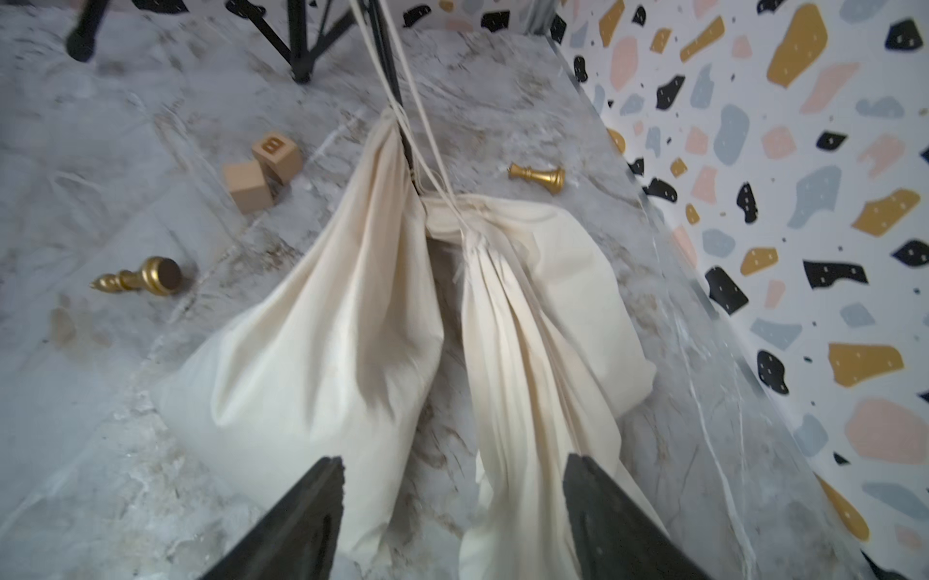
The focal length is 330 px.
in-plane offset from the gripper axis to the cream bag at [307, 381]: left by 7.9 centimeters and down by 2.8 centimeters
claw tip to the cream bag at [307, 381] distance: 10.7 centimeters
